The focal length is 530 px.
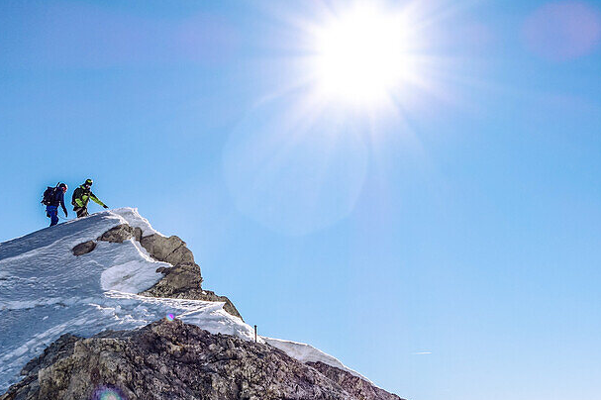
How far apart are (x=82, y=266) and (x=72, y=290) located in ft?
10.5

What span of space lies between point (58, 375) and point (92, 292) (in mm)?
9340

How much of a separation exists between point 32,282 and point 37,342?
23.8 ft

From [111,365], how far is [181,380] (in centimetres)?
175

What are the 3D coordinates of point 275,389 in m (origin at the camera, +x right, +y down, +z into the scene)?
(-0.66, 4.83, 13.04)

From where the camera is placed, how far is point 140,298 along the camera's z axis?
19.6m

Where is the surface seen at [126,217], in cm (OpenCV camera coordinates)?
(-1100, 119, 3179)

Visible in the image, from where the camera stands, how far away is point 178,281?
24.3 m

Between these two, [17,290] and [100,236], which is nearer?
[17,290]

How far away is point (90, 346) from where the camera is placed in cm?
1262

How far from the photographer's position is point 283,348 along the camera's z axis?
1752cm

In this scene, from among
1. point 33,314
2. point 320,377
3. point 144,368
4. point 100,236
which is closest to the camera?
point 144,368

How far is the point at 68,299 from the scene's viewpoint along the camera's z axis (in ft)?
67.1

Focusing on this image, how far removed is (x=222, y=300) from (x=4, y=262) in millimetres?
11223

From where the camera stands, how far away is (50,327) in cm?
1766

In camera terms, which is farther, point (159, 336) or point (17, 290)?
point (17, 290)

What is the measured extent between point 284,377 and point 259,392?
0.96m

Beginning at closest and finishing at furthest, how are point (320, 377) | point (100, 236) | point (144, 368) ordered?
point (144, 368) < point (320, 377) < point (100, 236)

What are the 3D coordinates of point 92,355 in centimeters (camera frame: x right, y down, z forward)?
(-518, 391, 1230)

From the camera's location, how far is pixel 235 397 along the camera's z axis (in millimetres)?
12563

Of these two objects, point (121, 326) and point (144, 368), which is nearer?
point (144, 368)

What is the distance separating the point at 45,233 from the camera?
99.3 ft

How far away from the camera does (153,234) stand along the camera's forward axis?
30.5 meters
